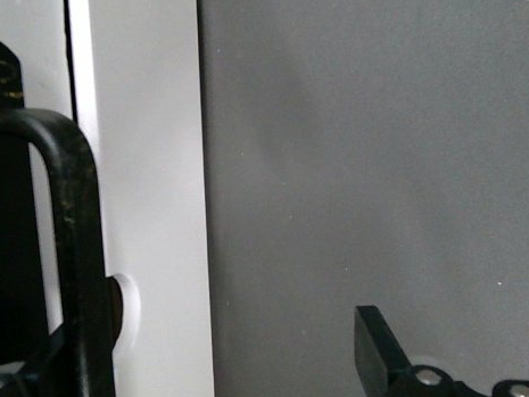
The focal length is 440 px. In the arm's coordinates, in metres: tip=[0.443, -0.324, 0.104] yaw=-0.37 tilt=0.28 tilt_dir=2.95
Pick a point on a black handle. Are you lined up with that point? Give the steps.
Black handle: at (71, 256)
Where the gripper would land: (290, 245)
Error right in the picture ≈ -0.028 m
Error up in the picture ≈ 0.045 m (as if seen from straight overhead; perspective puts the point's pixel below the landing spot)
Picture right, in the arm's axes = (cos(yaw), sin(yaw)) = (cos(-0.37), sin(-0.37)) = (0.932, -0.362)
Picture up, in the arm's axes = (-sin(yaw), cos(yaw)) = (0.362, 0.932)
Move = error right * picture right + error up * picture up = -0.028 * (0.932, -0.362) + 0.045 * (0.362, 0.932) = (-0.010, 0.052) m
Goal = tip + move = (0.443, -0.324) + (-0.010, 0.052) = (0.433, -0.272) m
Distance to move = sqrt((-0.010)^2 + 0.052^2) = 0.053 m
Lined up (within 0.02 m)? 0.053 >= 0.02, so no
